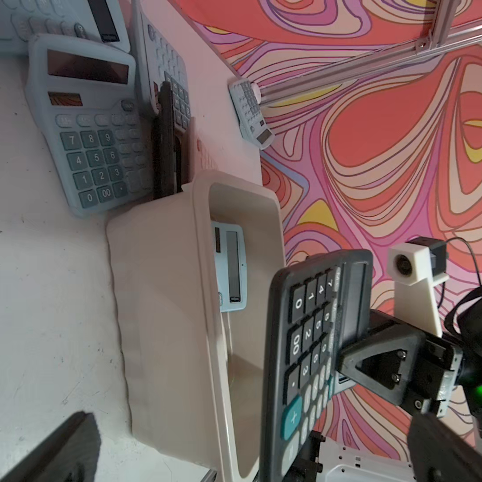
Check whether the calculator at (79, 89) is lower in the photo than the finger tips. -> No.
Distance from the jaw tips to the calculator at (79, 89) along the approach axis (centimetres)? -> The calculator at (79, 89) is 26.2 centimetres ahead.
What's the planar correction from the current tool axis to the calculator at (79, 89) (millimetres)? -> Move the gripper 181 millimetres left and 97 millimetres up.
